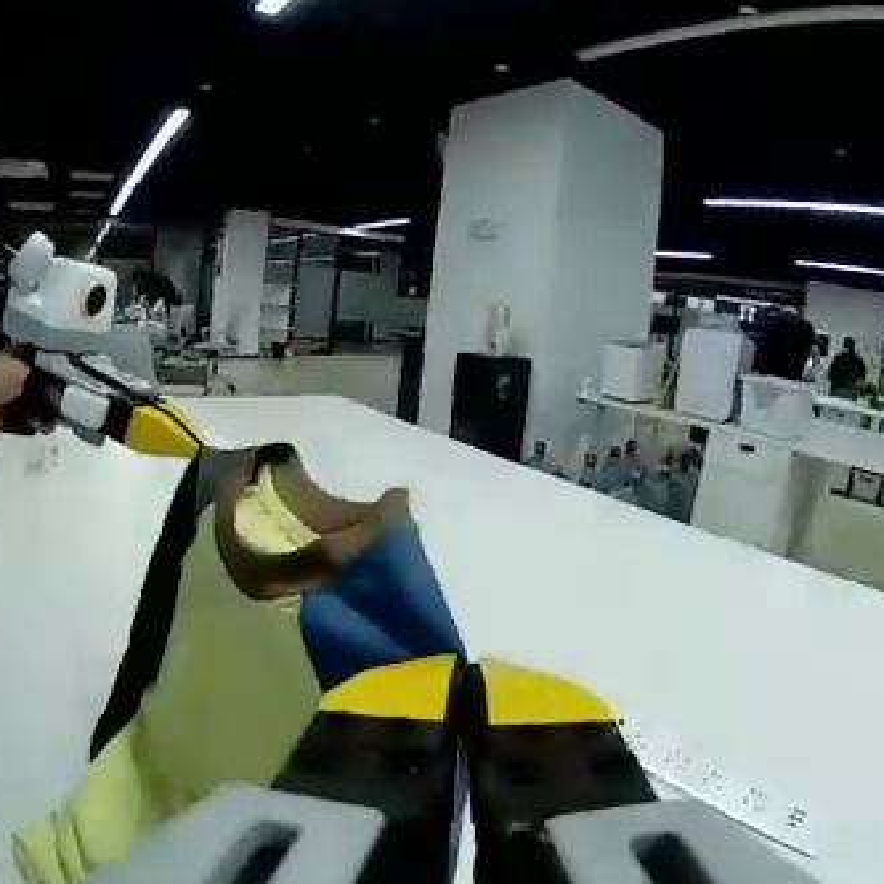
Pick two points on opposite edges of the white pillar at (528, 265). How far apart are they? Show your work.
Actual size ≈ 136.0 cm
Edges: (435, 255), (652, 279)
Apparent size = √((652 - 435)² + (279 - 255)²) = 218 px
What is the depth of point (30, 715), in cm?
32.1
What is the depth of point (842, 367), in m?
4.53
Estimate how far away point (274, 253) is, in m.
5.53
